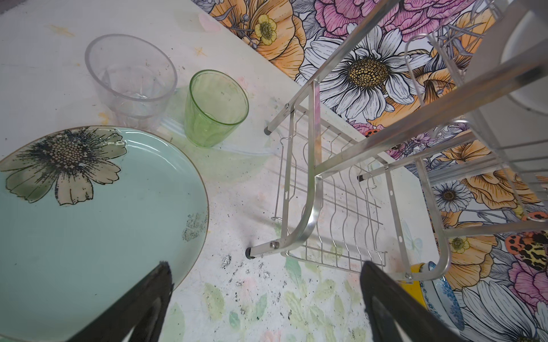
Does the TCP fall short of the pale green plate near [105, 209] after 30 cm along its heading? No.
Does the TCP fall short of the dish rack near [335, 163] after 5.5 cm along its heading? Yes.
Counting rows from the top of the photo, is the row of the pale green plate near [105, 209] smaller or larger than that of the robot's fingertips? Smaller.
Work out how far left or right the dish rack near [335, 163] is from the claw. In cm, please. Right 7.0 cm.
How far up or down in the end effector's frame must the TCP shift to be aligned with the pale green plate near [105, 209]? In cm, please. Down 5.3 cm.
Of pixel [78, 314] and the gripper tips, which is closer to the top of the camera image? The gripper tips.
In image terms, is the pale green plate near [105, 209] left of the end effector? Yes.
